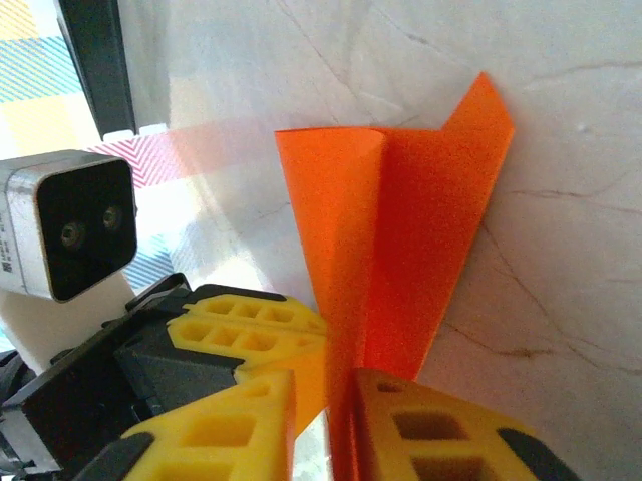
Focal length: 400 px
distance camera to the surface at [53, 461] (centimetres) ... 11
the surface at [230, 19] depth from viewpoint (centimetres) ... 14
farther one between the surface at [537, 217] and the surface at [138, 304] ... surface at [138, 304]
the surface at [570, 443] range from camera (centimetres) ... 7
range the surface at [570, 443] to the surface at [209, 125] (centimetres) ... 20
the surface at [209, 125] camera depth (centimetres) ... 21
